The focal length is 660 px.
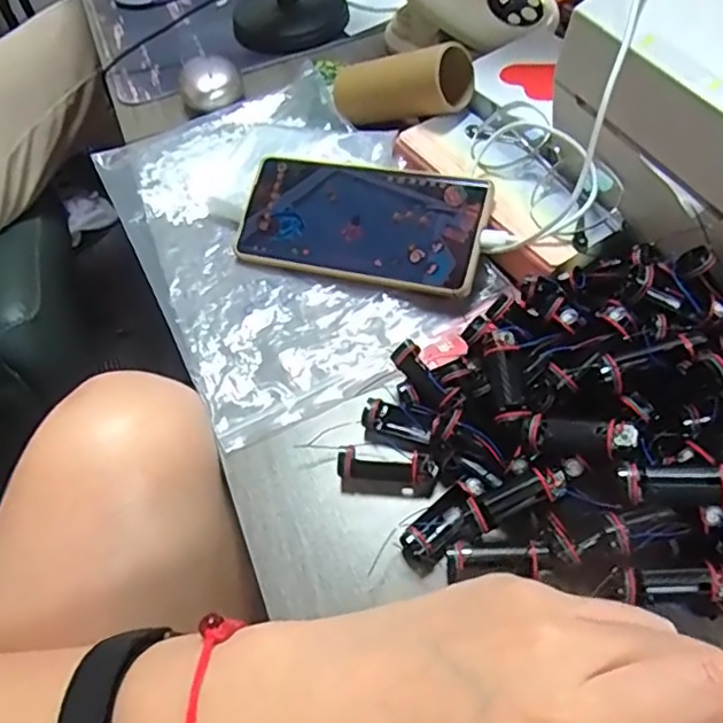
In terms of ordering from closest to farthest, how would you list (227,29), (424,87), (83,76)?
(424,87) < (227,29) < (83,76)

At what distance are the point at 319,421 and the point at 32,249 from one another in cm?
81.5

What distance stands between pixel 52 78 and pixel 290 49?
0.599 meters

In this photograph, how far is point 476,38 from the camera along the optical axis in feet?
1.762

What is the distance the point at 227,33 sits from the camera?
628mm

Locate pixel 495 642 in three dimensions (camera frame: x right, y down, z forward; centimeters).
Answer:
(3.7, 7.8, 18.4)

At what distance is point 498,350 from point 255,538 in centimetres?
15.6

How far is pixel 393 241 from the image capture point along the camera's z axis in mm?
413

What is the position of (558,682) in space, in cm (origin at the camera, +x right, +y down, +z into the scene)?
(5.1, 8.3, 17.2)

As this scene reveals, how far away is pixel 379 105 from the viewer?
0.475m

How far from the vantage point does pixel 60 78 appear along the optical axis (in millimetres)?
1015

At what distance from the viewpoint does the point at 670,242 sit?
0.327 metres

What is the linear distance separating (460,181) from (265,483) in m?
0.217

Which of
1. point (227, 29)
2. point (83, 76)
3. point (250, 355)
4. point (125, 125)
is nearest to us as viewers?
point (250, 355)

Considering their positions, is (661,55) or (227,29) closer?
(661,55)

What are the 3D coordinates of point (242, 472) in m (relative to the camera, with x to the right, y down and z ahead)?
(-0.064, 0.060, 0.358)

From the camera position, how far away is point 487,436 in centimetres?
32.9

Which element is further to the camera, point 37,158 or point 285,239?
point 37,158

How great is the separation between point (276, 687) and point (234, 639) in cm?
3.0

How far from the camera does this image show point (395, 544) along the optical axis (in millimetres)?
313

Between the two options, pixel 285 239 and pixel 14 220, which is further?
pixel 14 220

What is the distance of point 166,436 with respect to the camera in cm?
32.9

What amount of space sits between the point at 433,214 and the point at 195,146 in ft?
0.734
